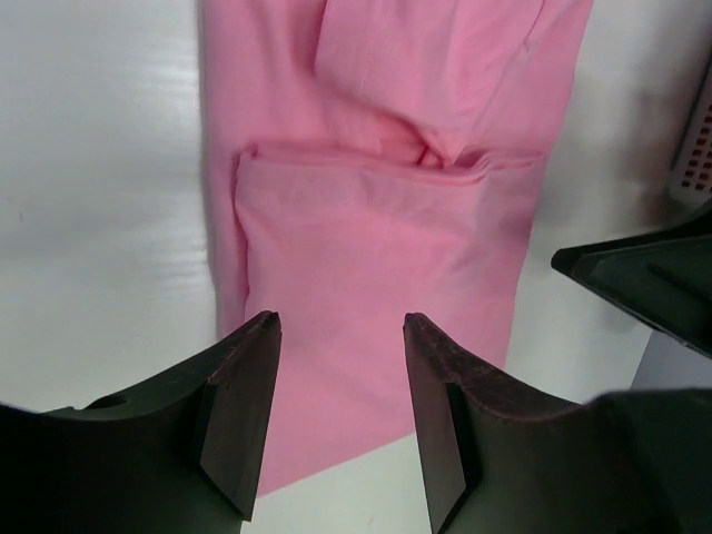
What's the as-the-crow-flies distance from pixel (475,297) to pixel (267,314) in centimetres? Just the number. 19.6
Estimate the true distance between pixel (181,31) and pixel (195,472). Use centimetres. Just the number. 15.4
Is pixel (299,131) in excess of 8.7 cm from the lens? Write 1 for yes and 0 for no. 1
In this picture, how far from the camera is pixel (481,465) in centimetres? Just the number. 6.3
